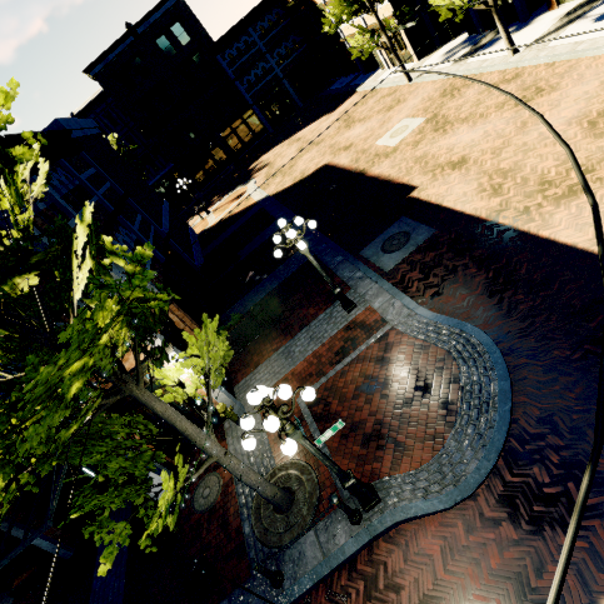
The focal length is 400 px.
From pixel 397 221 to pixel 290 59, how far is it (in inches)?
1285

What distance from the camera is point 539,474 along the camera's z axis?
693cm

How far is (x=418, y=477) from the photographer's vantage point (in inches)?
314

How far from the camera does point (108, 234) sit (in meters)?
12.9

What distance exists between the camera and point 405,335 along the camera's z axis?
10467 millimetres

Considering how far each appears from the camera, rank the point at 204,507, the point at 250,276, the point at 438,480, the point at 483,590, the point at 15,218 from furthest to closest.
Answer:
the point at 250,276, the point at 204,507, the point at 438,480, the point at 483,590, the point at 15,218

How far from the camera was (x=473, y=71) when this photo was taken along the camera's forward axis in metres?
19.6

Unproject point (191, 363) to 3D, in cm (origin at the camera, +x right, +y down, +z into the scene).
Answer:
(-232, 126, 835)

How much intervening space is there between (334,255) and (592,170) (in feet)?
26.2

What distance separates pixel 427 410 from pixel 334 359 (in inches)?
127

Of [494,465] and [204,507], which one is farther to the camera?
[204,507]

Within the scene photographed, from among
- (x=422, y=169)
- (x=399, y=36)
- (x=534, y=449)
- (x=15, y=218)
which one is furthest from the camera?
(x=399, y=36)

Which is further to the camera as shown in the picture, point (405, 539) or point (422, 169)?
point (422, 169)

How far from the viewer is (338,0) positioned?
20222 millimetres

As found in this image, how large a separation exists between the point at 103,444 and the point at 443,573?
5.95 meters

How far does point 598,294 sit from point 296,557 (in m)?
7.92

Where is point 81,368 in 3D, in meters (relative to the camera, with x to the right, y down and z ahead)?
(-2.95, 0.87, 5.24)

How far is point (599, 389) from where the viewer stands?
2291mm

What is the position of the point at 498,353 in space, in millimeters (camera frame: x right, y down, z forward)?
(4067, 1035, 8714)

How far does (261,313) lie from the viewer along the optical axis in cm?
1421

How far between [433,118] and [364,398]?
15.1m

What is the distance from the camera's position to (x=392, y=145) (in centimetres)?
1961

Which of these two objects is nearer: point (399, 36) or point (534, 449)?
point (534, 449)
